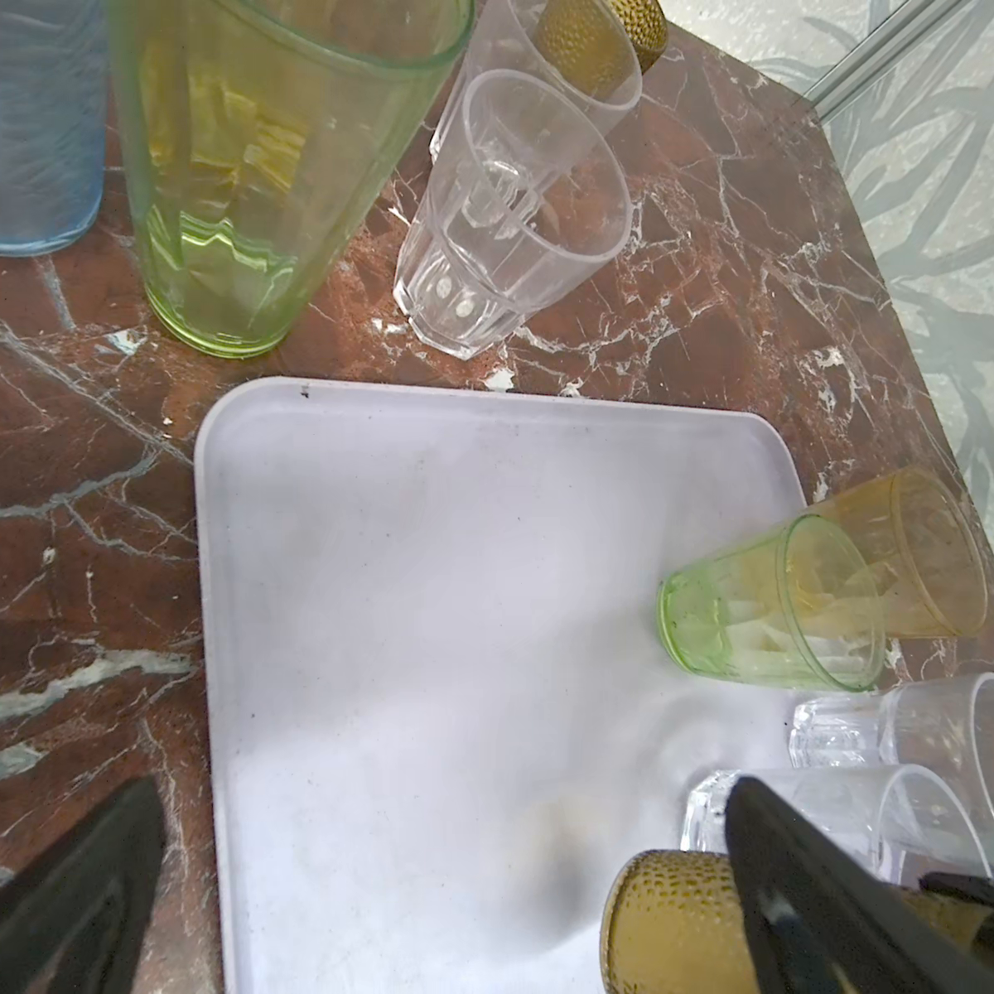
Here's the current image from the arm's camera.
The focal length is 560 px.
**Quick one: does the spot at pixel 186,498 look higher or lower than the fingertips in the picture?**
higher

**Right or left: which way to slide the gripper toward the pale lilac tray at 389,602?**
left

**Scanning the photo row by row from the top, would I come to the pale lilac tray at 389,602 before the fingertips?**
yes

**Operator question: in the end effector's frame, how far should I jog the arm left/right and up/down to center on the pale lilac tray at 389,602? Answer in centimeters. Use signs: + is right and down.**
[-2.4, 5.3]

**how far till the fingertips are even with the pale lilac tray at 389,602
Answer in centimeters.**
12.4

